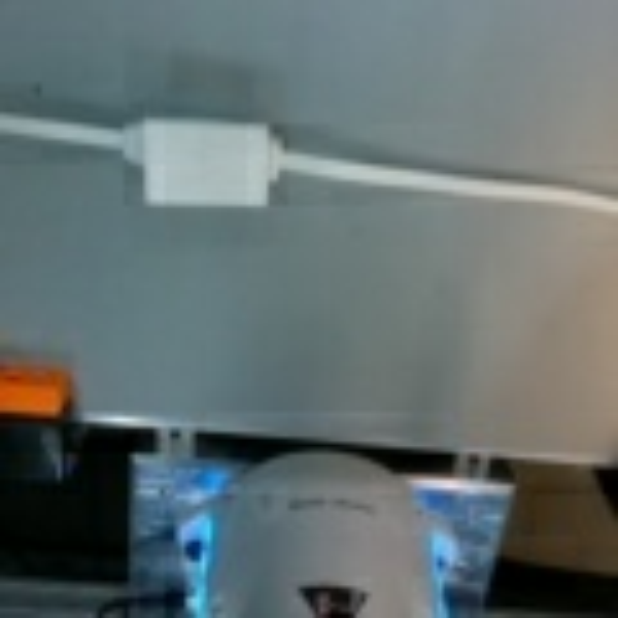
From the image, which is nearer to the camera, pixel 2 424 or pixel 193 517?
pixel 2 424

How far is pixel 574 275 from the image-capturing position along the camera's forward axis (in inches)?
13.11

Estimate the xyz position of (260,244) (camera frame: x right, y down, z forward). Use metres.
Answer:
(-0.031, -0.037, 0.323)

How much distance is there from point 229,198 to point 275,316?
2.69 inches

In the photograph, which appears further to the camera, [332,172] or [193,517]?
[193,517]

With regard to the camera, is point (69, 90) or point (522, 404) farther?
point (522, 404)

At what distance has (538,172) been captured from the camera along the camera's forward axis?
0.312 m

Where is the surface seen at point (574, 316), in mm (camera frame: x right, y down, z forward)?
(105, -7, 341)

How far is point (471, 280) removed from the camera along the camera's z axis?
1.092 feet

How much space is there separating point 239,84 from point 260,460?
0.274 metres

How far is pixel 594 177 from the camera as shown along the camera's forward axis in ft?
1.030

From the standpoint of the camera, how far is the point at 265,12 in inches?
11.21

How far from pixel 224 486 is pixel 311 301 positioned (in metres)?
0.220

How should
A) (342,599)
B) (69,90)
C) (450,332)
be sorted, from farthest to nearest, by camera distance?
1. (342,599)
2. (450,332)
3. (69,90)

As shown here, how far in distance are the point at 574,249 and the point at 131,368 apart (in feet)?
0.651

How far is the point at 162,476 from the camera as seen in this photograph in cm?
51.0

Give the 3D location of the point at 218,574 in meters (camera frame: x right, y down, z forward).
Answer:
(-0.067, 0.140, 0.455)

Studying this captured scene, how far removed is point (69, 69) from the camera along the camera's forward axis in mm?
292

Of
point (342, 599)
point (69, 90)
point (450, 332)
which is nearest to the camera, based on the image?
point (69, 90)

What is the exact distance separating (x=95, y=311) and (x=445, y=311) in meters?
0.151

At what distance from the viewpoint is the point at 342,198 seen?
0.316 metres

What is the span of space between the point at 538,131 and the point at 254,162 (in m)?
0.112

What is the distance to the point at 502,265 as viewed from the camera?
330 millimetres
